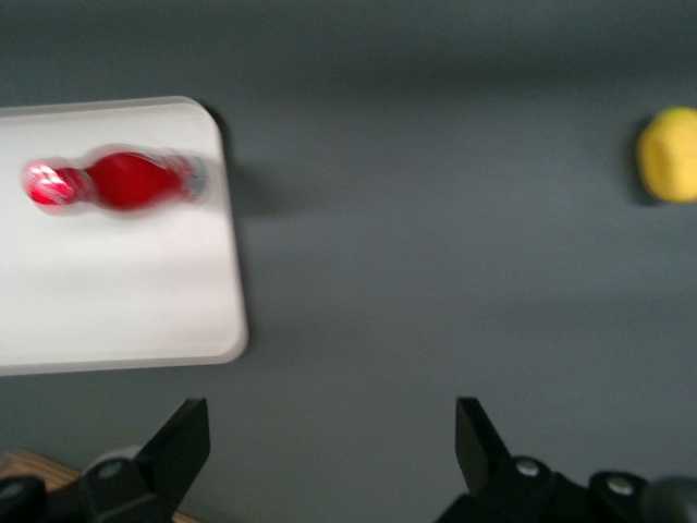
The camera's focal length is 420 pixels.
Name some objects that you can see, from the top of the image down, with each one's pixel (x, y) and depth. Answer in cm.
- yellow object: [667, 149], 35.4 cm
- red wrapped candy: [122, 180], 30.2 cm
- white tray: [90, 289], 43.8 cm

